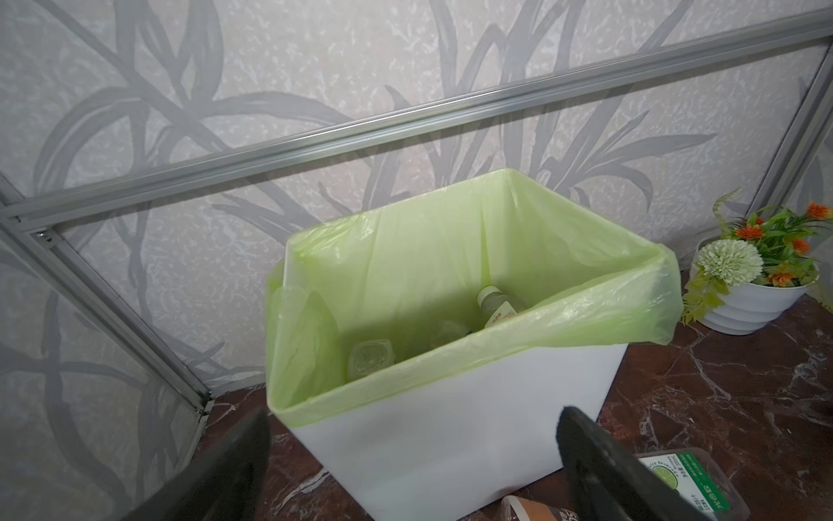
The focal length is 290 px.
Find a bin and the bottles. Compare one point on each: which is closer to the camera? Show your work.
Bin: at (450, 356), depth ≈ 18.4 cm
Bottles: at (496, 308), depth ≈ 41.7 cm
Comparison: 18.4 < 41.7
Answer: bin
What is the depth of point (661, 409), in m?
0.421
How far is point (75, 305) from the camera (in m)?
0.435
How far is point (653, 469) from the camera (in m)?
0.339
